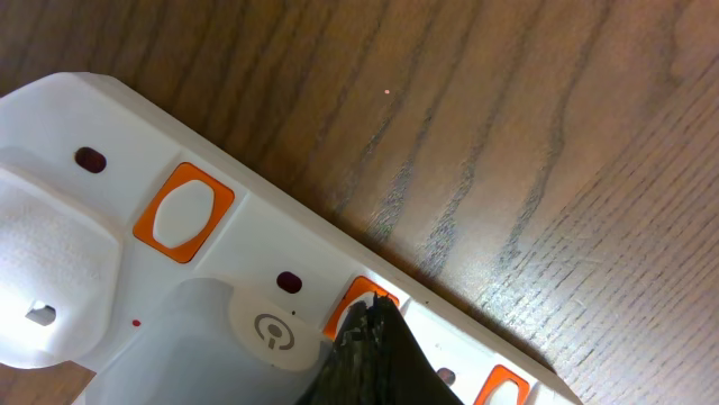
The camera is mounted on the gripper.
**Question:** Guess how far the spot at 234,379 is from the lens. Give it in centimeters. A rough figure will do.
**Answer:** 7 cm.

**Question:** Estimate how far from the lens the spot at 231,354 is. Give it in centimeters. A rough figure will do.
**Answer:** 7 cm.

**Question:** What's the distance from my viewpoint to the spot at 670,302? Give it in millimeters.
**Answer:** 138 mm.

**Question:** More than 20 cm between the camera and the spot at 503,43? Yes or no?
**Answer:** No.

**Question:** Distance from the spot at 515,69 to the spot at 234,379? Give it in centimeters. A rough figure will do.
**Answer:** 11 cm.

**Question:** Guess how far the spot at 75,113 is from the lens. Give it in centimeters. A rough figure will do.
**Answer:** 8 cm.

